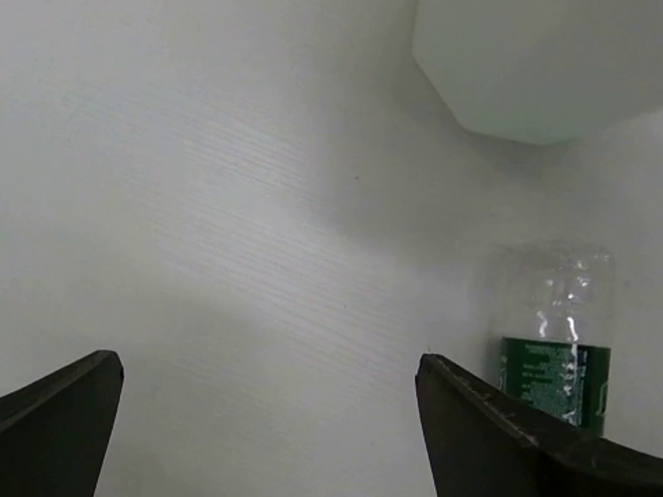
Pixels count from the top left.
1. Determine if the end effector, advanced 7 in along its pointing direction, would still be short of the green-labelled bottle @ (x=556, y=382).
no
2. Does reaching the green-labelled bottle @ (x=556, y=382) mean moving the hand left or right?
right
